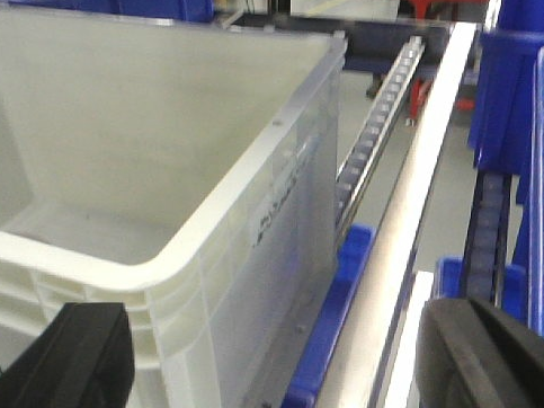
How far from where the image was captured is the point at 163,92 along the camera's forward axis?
1.650 ft

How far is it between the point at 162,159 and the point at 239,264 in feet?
0.894

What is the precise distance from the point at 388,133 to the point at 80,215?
427 millimetres

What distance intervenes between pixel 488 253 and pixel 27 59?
0.493 meters

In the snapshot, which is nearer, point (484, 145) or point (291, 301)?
point (291, 301)

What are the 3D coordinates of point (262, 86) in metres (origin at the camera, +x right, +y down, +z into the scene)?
(-0.007, -0.094, 0.444)

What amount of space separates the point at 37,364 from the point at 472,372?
0.070m

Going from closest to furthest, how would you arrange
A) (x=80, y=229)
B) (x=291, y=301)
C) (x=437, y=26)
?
(x=291, y=301)
(x=80, y=229)
(x=437, y=26)

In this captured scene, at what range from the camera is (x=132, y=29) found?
18.96 inches

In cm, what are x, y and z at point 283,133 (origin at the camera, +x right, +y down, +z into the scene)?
(0.6, -4.0, 31.6)

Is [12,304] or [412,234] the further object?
[412,234]

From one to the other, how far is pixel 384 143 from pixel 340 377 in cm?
42.7

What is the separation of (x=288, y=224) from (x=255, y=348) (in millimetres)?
88

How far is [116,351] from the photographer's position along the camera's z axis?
10.1 centimetres

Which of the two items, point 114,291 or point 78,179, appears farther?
point 78,179

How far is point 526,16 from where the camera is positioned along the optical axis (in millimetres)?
641

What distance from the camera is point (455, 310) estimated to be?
4.15 inches

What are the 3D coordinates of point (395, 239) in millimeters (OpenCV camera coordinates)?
(120, 34, 540)

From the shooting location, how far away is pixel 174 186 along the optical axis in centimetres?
56.4

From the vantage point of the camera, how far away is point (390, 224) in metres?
0.559

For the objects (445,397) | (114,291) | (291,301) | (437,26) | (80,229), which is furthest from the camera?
(437,26)

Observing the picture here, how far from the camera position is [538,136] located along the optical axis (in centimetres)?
39.9

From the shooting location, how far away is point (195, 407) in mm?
298
